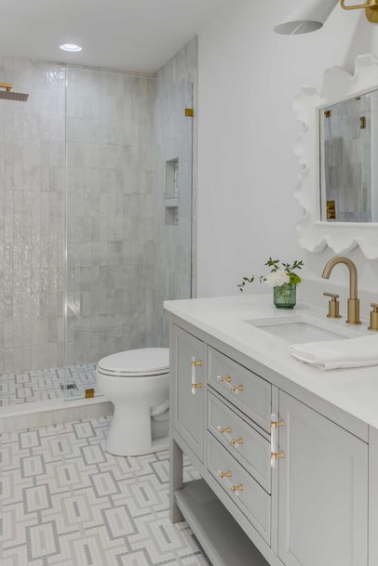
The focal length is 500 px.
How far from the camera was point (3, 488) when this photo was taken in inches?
96.1

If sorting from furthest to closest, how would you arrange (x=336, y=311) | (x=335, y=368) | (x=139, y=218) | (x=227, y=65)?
(x=139, y=218), (x=227, y=65), (x=336, y=311), (x=335, y=368)

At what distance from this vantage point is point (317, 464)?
45.9 inches

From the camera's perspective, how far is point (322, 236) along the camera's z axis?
1.91 metres

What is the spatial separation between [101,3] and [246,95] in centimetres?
98

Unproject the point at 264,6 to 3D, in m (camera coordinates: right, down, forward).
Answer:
(0.36, -1.33, 2.27)

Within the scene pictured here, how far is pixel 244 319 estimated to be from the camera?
173cm

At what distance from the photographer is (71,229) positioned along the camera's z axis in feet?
10.2

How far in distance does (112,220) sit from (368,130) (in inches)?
75.6

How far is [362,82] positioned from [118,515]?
1.93m

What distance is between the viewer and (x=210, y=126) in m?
2.94

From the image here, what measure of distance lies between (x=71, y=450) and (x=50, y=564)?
36.2 inches

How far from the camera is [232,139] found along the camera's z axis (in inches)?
106

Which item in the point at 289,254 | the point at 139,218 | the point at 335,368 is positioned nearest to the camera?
the point at 335,368

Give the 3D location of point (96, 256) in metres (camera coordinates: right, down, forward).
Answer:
(-0.58, -0.17, 3.19)

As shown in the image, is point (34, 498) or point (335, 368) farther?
point (34, 498)

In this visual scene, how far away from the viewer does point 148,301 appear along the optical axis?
3.36 meters

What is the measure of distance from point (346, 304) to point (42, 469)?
171 cm

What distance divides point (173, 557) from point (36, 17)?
9.35ft

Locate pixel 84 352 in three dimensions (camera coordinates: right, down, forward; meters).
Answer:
(-0.65, 0.42, 3.25)

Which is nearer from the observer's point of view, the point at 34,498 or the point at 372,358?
the point at 372,358

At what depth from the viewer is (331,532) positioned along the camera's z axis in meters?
1.13
